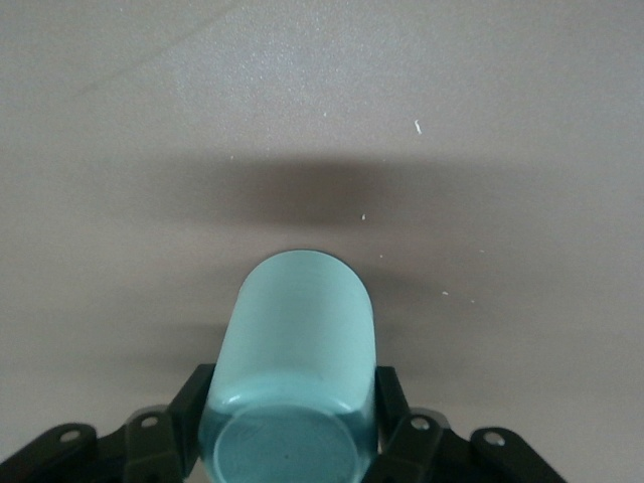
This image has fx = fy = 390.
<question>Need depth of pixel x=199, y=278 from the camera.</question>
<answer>around 189 mm</answer>
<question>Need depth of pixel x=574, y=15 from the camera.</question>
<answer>around 154 mm</answer>
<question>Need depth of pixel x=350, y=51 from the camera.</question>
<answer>around 159 mm</answer>
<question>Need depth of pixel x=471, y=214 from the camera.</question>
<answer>around 178 mm</answer>
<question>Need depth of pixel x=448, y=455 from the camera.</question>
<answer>around 105 mm</answer>
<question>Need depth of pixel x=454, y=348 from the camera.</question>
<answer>around 198 mm</answer>
